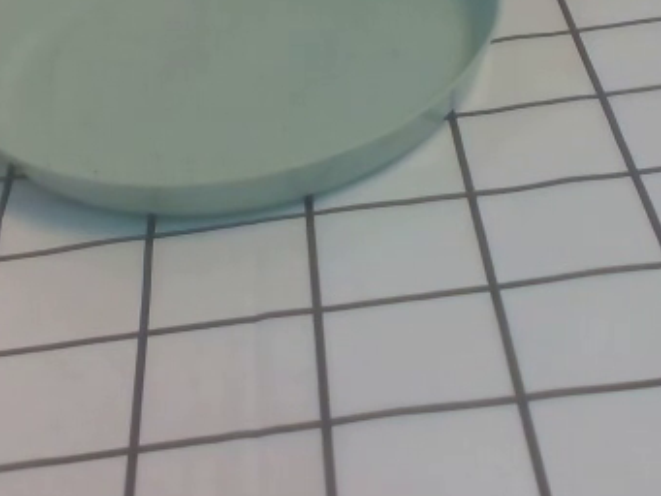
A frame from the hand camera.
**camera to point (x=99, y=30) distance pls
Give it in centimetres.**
43.9 cm

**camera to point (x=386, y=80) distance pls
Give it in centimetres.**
39.2 cm

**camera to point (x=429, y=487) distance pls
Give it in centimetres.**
27.6 cm

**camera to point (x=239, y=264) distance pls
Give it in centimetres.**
34.2 cm

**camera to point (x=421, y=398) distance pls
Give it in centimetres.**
29.7 cm

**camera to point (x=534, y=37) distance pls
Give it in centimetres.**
41.0 cm

